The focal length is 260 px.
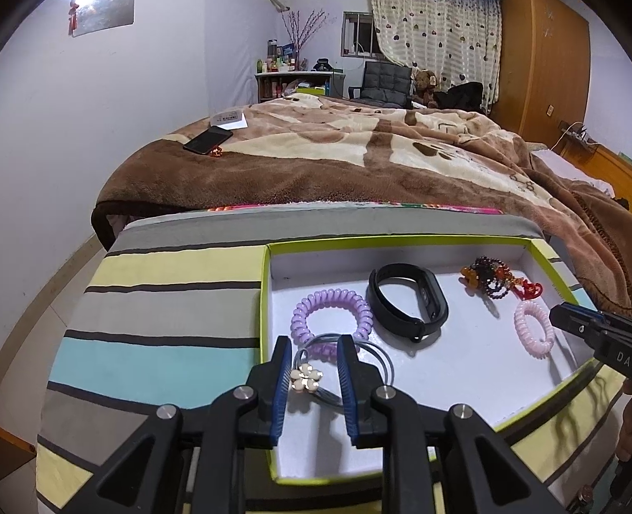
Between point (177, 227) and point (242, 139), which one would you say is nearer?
point (177, 227)

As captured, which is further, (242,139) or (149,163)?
(242,139)

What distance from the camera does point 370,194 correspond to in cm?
42.8

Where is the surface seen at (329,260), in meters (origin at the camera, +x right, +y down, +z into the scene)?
(0.010, 0.003, 0.193)

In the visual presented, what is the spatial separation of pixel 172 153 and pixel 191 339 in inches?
22.53

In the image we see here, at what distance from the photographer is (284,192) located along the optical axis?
1.459 ft

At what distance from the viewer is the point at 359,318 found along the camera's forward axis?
0.548ft

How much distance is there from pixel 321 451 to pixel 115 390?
5.46 inches

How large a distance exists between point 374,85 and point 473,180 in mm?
1960

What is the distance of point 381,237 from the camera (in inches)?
7.60

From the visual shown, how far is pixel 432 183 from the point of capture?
0.52 m

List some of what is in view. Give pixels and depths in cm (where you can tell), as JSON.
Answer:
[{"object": "tray", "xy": [400, 240], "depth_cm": 19.6}, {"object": "flower hair tie", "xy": [305, 377]}]

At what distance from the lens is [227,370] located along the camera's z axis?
0.14 metres

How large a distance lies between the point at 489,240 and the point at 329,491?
24.2 centimetres

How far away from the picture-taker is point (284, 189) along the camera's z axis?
44.7cm

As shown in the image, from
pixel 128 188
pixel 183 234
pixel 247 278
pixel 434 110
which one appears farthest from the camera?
pixel 434 110

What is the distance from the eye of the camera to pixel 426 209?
0.942ft

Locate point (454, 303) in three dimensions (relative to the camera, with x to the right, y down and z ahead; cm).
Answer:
(11.2, 3.5, 18.4)
